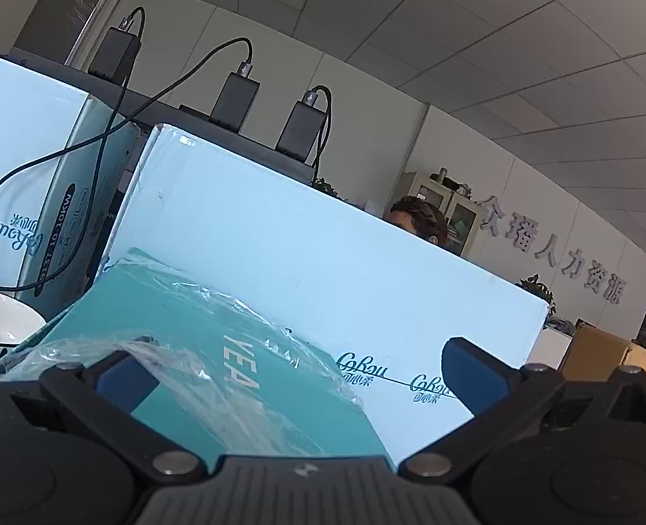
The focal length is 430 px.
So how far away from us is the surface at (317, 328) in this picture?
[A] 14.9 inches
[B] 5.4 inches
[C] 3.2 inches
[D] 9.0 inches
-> A
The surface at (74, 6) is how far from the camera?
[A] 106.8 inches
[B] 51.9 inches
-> A
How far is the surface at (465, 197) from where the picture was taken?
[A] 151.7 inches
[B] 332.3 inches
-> A
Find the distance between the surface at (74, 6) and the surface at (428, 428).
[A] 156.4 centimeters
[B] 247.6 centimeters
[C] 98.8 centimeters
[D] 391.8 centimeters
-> D
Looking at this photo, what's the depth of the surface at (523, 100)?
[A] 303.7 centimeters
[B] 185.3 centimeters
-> A
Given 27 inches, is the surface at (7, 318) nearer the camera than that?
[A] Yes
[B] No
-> A
